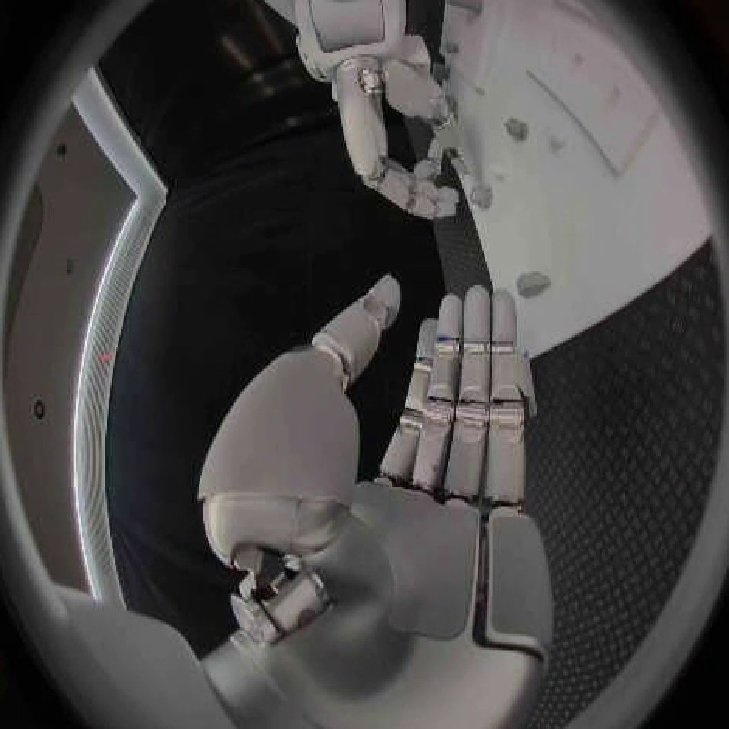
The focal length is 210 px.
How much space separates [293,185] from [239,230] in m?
0.340

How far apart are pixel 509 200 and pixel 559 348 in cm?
12.5

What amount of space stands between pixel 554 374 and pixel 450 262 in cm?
27.2

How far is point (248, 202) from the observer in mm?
961

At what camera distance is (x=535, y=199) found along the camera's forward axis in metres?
0.124

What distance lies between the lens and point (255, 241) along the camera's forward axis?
0.879 m

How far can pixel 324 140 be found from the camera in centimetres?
97.6

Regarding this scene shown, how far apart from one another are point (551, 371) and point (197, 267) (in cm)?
136.5

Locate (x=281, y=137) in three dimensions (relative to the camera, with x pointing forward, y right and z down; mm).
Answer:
(1069, -569, -1237)

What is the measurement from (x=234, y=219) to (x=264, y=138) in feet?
2.092

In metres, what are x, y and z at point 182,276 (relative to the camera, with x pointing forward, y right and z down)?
(0.893, -1.018, -0.390)

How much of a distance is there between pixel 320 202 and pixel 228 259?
501mm

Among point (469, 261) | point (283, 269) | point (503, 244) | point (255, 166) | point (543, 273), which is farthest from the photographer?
point (255, 166)

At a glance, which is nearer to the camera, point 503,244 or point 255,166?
point 503,244

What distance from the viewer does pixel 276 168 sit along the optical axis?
998 millimetres

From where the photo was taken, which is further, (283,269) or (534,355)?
(283,269)

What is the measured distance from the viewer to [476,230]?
0.241 metres

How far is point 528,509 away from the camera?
0.162m

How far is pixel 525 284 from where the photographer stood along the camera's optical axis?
0.435 ft

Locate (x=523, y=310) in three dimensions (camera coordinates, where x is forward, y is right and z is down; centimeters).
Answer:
(17.0, 15.4, -4.2)

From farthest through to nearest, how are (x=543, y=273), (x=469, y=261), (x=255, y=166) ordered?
(x=255, y=166) > (x=469, y=261) > (x=543, y=273)

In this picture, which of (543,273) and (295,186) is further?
(295,186)

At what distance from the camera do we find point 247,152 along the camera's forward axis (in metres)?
1.092
